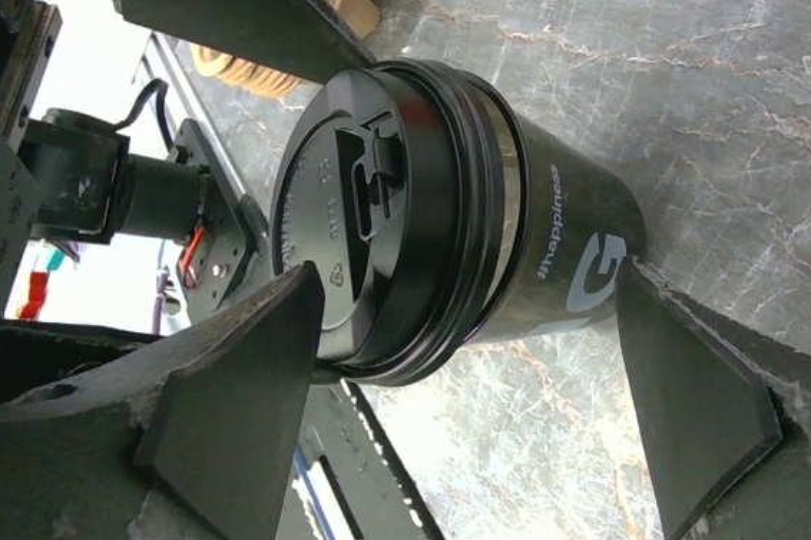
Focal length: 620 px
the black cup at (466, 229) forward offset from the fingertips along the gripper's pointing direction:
0.6cm
